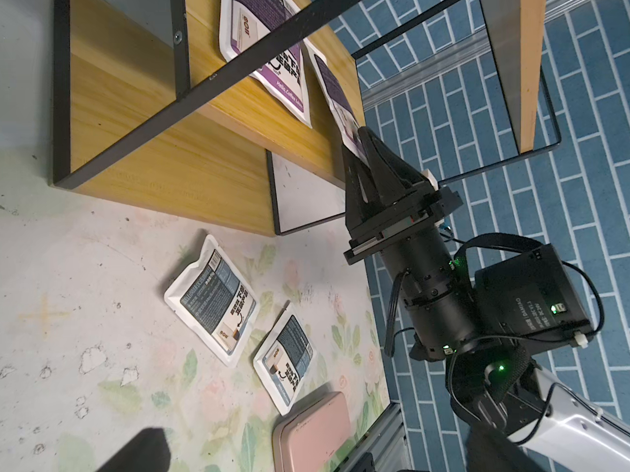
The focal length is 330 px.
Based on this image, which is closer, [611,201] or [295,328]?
[295,328]

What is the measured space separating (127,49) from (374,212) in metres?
0.304

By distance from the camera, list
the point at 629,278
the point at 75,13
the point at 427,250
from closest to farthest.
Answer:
the point at 427,250 < the point at 75,13 < the point at 629,278

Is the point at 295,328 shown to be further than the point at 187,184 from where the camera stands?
Yes

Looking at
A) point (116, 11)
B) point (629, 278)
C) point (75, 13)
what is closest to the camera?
point (75, 13)

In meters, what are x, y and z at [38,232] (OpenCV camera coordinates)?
(-0.217, -0.003, 0.256)

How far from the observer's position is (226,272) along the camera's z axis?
1.297ft

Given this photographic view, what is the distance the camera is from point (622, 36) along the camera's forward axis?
2.002ft

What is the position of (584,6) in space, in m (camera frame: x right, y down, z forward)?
(0.521, -0.415, 0.642)

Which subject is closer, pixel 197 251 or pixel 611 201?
pixel 197 251

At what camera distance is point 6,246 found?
9.33 inches

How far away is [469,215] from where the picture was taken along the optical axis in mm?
724

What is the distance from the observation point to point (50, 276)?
0.255m

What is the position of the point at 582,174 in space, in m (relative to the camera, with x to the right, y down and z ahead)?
(0.513, -0.110, 0.627)

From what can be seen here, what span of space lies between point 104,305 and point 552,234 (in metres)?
0.749

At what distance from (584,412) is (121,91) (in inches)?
20.50

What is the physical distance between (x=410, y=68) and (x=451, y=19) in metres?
0.132

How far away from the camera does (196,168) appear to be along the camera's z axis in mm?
393

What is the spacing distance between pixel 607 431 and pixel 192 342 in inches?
15.76

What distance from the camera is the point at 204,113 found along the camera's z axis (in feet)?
0.645

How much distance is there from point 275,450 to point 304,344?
0.446 feet

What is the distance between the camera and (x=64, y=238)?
0.269 m

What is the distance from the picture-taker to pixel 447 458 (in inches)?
28.62
